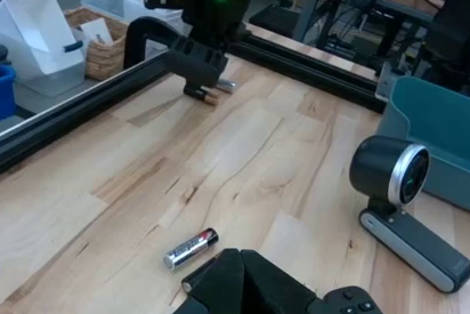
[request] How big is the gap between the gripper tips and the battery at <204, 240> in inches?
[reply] 7.4 in
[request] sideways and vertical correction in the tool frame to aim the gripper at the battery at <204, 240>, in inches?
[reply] 0.5 in to the left; 2.9 in down
